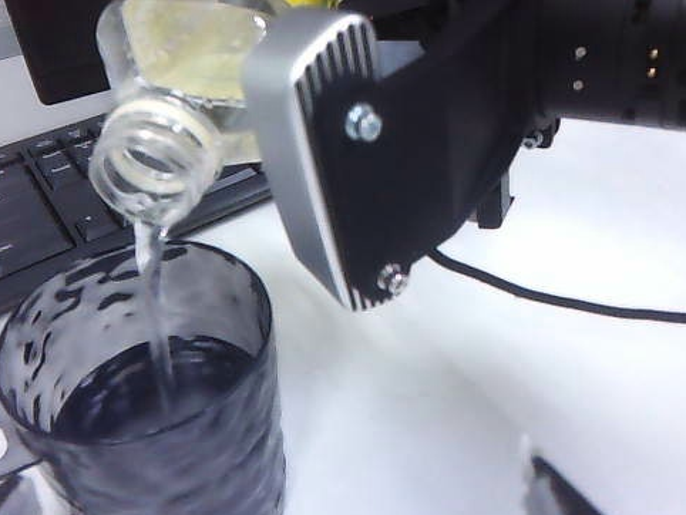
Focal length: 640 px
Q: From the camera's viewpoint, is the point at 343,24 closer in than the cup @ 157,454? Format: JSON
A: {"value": true}
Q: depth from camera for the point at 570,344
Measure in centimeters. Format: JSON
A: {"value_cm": 30.4}
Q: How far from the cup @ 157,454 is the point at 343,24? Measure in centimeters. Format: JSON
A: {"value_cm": 11.3}
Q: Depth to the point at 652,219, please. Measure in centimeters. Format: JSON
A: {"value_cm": 37.1}
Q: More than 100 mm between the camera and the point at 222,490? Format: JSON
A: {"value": true}
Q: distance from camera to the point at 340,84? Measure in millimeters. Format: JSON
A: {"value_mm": 120}
